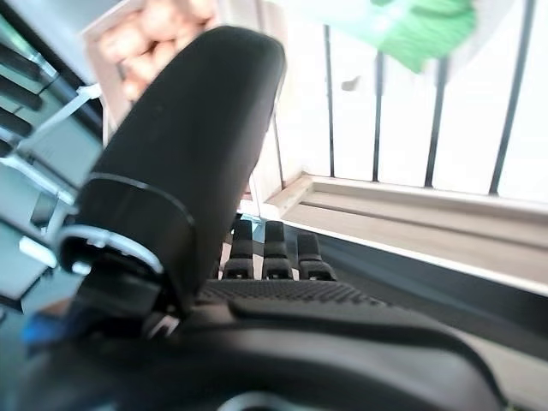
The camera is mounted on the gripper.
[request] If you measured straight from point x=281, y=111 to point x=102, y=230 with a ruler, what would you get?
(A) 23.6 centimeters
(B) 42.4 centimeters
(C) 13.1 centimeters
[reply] B
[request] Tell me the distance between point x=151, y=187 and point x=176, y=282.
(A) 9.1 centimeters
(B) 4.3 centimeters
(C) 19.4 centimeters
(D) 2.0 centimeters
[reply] D
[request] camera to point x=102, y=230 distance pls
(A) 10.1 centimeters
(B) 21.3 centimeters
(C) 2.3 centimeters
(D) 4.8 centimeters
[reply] D
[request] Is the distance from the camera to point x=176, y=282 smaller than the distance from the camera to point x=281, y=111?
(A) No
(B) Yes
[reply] B
